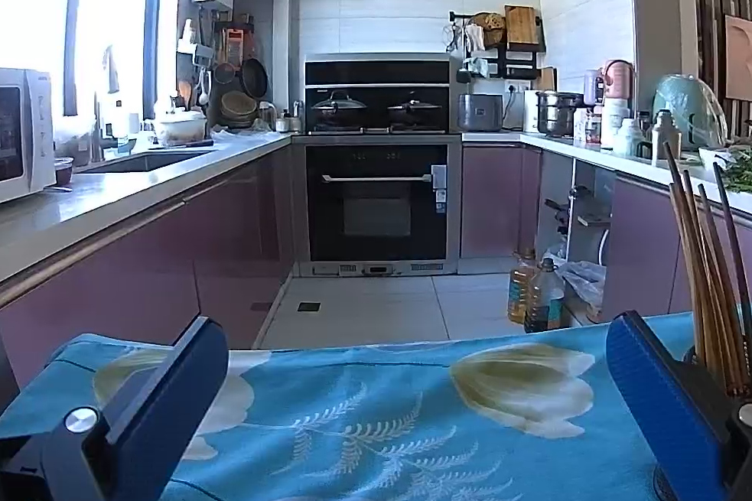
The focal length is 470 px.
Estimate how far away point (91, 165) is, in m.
1.265
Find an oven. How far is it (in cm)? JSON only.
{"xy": [375, 200], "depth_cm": 256.1}
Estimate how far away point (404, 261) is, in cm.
263.1
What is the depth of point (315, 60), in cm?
284.1
